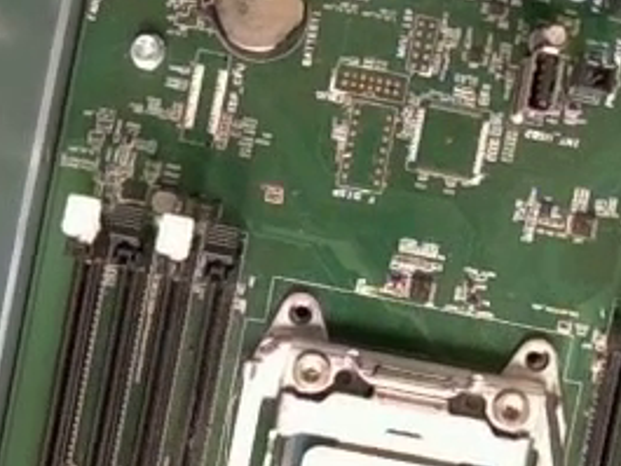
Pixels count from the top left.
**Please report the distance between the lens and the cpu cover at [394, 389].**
about 8.2 inches

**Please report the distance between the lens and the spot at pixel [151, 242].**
about 8.2 inches

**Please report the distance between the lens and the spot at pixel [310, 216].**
about 8.5 inches

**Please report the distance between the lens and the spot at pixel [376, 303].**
about 8.5 inches

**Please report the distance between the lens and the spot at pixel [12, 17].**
about 7.3 inches

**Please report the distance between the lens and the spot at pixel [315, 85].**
about 8.5 inches

